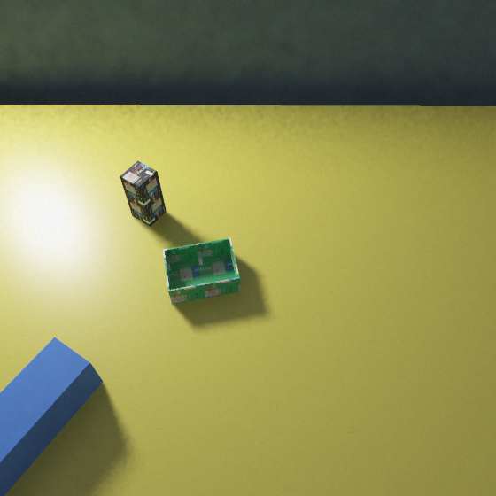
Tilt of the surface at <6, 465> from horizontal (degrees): 90
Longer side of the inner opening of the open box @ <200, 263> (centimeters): 10.8
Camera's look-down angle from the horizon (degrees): 54
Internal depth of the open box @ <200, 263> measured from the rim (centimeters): 3.9
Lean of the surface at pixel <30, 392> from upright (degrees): 90
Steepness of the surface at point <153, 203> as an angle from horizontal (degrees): 90
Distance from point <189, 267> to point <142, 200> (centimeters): 13.7
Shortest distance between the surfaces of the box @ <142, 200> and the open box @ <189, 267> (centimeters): 8.7
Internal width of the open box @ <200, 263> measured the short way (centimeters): 7.6
